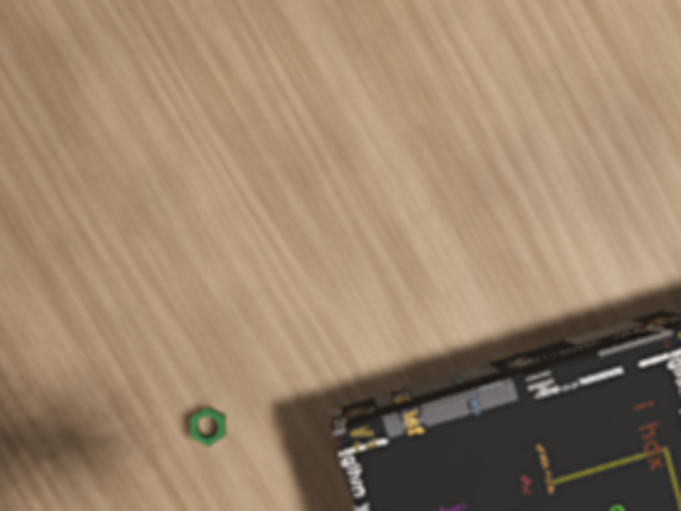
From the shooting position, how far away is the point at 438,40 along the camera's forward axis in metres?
0.26

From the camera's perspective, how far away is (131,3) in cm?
26.1

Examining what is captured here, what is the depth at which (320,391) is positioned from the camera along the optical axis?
0.863 ft

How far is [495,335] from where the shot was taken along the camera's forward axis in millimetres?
265

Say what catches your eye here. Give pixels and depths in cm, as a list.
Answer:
- nut (207,413): 25.7 cm

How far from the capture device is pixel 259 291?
0.26m

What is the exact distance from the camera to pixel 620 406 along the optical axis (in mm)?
233

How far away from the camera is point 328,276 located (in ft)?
0.86
